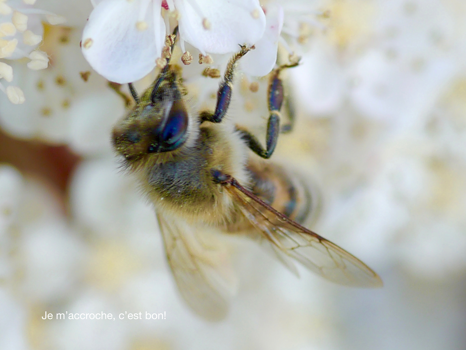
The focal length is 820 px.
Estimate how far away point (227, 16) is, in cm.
3.9
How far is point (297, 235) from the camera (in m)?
0.04
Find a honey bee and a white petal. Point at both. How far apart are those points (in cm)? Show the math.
Honey bee: pixel (221, 189), depth ≈ 4.2 cm
White petal: pixel (265, 45), depth ≈ 4.0 cm
Offset across the image ≈ 0.7 cm
Depth offset = 4.2 - 4.0 = 0.2 cm
Straight-line distance = √(offset across the image² + depth offset²) = √(0.7² + 0.2²) = 0.7 cm
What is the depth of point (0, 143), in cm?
5.0
